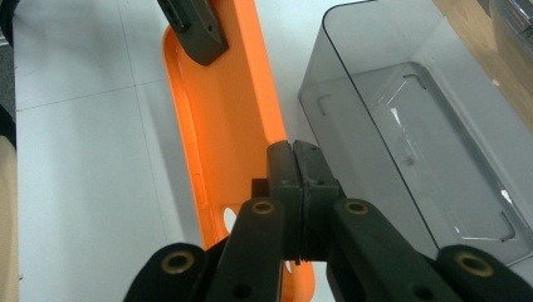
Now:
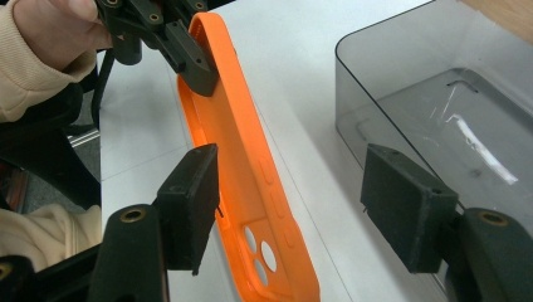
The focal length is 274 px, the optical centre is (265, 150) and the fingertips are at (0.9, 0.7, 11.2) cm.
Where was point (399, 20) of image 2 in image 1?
[383, 4]
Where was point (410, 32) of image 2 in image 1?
[387, 18]
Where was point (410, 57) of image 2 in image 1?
[381, 42]
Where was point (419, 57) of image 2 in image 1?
[388, 44]
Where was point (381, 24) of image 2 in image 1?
[367, 3]
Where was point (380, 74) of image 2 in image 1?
[350, 52]
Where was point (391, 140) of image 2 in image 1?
[352, 119]
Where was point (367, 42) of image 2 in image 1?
[350, 17]
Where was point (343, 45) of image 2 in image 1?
[331, 15]
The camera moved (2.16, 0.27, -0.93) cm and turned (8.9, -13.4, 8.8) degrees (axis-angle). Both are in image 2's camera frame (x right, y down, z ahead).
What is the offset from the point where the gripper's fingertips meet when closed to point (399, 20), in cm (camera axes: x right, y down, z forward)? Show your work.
Match in image 1: (383, 4)
Lens distortion: small
Without the rotation = (383, 4) rotated by (-8.9, 13.4, -8.8) degrees = (432, 19)
Disparity in x = 432 − 399 = 33 px
Pixels from centre = 432 − 265 = 167 px
Depth = (focal length × move right − pixels from centre × move ahead) ÷ disparity = (274 × 2.16 − 167 × (-0.93)) ÷ 33 = (591.84 − (-155.31)) ÷ 33 = 747.15 ÷ 33 = 22.6 cm
Right of the camera = (x − centre x) × depth ÷ focal length = (399 − 265) × 22.6 ÷ 274 = 11.1 cm
Down from the camera = (y − centre y) × depth ÷ focal length = (20 − 150) × 22.6 ÷ 274 = -10.7 cm
Offset = (right, down, depth) − fingertips = (11.1, -10.7, 22.6) − (0.9, 0.7, 11.2) = (10.2, -11.4, 11.4) cm
Would closing now pinch that exact spot? no
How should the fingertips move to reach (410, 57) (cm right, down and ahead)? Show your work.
Match in image 1: (381, 42)
Lens distortion: small
Without the rotation = (381, 42) rotated by (-8.9, 13.4, -8.8) degrees = (440, 56)
Disparity in x = 440 − 410 = 30 px
Pixels from centre = 440 − 265 = 175 px
Depth = (focal length × move right − pixels from centre × move ahead) ÷ disparity = (274 × 2.16 − 175 × (-0.93)) ÷ 30 = (591.84 − (-162.75)) ÷ 30 = 754.59 ÷ 30 = 25.2 cm
Right of the camera = (x − centre x) × depth ÷ focal length = (410 − 265) × 25.2 ÷ 274 = 13.3 cm
Down from the camera = (y − centre y) × depth ÷ focal length = (57 − 150) × 25.2 ÷ 274 = -8.6 cm
Offset = (right, down, depth) − fingertips = (13.3, -8.6, 25.2) − (0.9, 0.7, 11.2) = (12.4, -9.3, 14.0) cm
Would closing now pinch that exact spot? no
